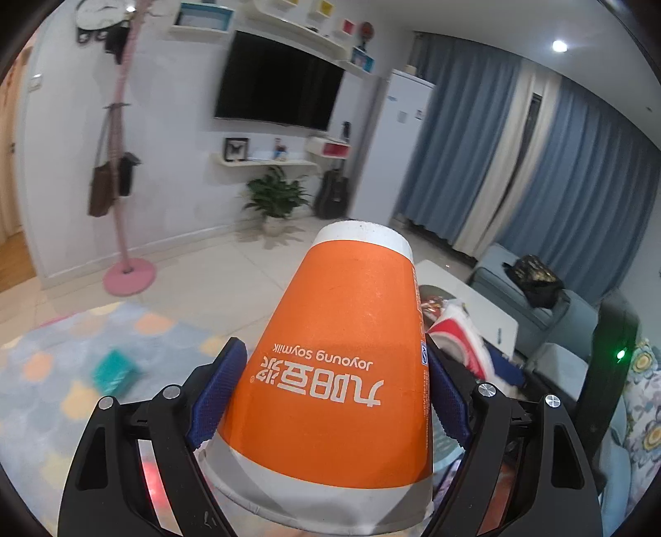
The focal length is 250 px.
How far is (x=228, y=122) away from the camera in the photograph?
136.8 cm

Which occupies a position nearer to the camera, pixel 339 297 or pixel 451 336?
pixel 339 297

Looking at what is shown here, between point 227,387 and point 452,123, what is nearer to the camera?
point 227,387

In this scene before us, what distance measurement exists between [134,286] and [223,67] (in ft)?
4.667

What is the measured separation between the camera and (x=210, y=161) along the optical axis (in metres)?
1.441

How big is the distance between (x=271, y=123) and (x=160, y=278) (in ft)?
4.357

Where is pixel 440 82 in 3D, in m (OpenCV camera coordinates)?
(1.183, -2.056, 1.979)

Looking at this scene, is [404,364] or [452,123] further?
[452,123]

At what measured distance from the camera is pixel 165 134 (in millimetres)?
1099

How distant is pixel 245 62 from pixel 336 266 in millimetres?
1733

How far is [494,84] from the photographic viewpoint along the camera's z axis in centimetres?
163.3

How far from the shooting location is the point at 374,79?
6.643ft

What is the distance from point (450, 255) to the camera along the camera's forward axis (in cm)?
263.7

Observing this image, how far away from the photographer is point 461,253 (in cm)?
264.2

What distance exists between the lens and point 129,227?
1214 millimetres

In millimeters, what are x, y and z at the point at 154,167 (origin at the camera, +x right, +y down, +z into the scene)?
(-1060, -639, 1162)

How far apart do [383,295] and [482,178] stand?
268.1 cm
